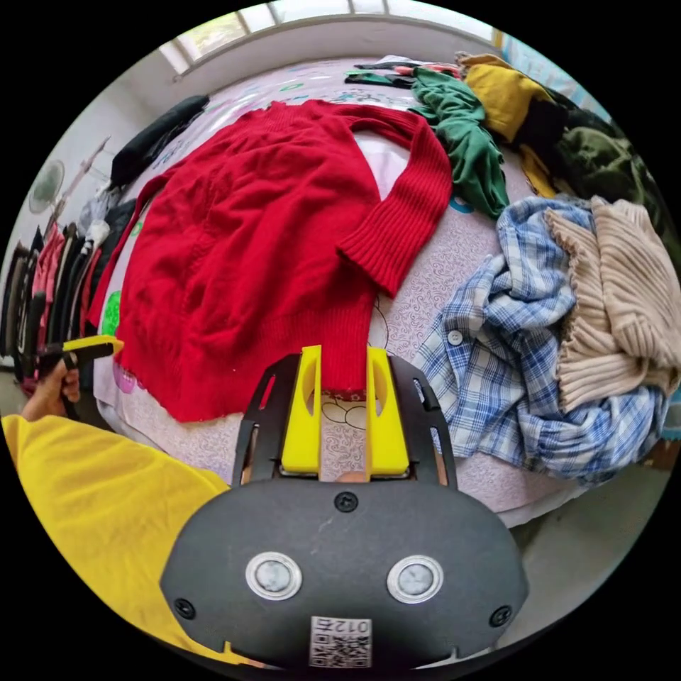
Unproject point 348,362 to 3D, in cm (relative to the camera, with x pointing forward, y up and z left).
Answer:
(15.6, -1.2, -0.5)

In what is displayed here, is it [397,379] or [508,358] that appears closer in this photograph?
[397,379]

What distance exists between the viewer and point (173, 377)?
6.56 inches

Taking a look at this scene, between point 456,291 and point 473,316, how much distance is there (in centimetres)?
4.0

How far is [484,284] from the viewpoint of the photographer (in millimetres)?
131

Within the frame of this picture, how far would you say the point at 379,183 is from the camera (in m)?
0.18

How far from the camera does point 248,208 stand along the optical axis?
0.19 m

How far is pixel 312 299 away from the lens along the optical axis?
16.6cm

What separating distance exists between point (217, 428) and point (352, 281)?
0.19m

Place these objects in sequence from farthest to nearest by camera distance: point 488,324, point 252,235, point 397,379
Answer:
point 252,235
point 488,324
point 397,379

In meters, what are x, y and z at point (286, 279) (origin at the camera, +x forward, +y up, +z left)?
(0.174, 0.062, 0.052)

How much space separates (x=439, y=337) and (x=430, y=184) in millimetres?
166

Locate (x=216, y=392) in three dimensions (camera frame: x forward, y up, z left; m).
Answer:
(0.161, -0.043, 0.118)

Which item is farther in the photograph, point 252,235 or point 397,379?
point 252,235

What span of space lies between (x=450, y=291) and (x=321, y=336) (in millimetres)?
124

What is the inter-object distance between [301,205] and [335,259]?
0.08 meters

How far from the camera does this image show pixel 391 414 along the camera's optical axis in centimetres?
7.5

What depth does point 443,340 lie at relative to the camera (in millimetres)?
154

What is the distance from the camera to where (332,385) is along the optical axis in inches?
6.02

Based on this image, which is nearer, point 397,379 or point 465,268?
point 397,379

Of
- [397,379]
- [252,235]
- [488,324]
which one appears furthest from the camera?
[252,235]

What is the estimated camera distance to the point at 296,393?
83mm

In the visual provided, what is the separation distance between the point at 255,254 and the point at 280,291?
0.168 ft
